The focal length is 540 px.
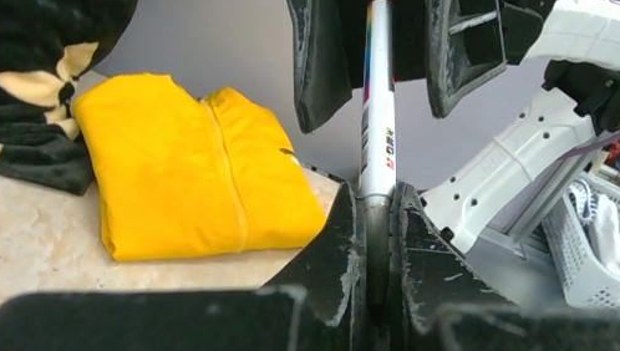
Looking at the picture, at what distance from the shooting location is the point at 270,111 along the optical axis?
86.8cm

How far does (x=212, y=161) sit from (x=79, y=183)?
0.471 ft

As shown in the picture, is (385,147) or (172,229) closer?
(385,147)

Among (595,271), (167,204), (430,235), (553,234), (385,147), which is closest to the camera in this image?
(430,235)

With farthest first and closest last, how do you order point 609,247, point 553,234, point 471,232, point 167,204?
1. point 553,234
2. point 609,247
3. point 167,204
4. point 471,232

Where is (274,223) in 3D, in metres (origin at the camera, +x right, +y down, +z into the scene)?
(-0.038, 0.054, 0.633)

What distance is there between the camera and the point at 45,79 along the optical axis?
63.0cm

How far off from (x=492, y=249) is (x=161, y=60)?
607 millimetres

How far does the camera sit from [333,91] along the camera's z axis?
218mm

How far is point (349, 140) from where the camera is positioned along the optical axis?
88.5 centimetres

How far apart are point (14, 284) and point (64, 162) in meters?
0.16

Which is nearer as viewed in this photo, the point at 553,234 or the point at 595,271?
the point at 595,271

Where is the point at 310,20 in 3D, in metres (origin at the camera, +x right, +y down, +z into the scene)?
(0.000, -0.058, 0.199)

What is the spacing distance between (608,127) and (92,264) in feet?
1.73

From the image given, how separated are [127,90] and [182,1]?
181 millimetres

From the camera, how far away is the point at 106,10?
63.0 centimetres

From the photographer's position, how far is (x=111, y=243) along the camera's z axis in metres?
0.56

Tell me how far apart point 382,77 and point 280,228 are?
1.544 ft

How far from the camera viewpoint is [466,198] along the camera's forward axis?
1.782ft

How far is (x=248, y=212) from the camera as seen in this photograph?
2.063 ft

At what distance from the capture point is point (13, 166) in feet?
1.96

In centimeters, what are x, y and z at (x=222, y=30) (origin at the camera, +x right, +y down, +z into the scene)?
(-12.9, -21.7, 80.8)

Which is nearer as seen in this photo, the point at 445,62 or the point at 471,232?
the point at 445,62
